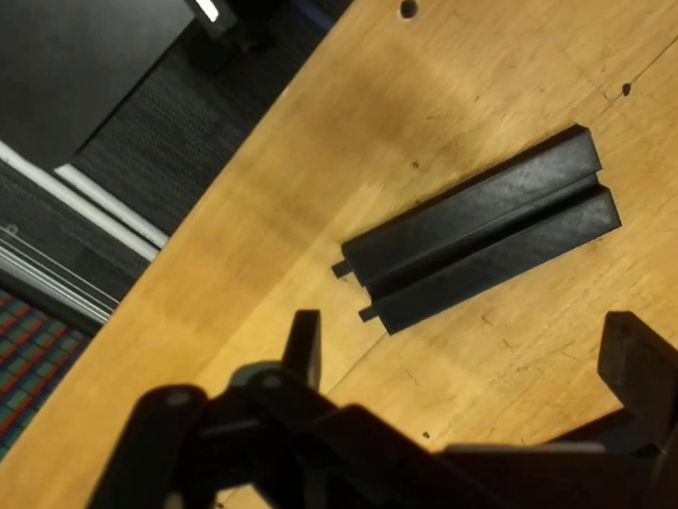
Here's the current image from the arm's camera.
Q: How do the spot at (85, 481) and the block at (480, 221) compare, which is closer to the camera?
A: block at (480, 221)
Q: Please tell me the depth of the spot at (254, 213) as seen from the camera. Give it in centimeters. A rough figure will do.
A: 32
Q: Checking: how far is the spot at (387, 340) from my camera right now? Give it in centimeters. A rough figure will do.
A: 35
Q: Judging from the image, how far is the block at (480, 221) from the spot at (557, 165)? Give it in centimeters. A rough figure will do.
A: 5
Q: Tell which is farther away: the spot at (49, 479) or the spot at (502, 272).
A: spot at (49, 479)
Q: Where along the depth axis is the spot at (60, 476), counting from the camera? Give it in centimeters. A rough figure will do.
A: 40
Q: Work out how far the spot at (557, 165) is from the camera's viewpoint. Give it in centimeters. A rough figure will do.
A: 29
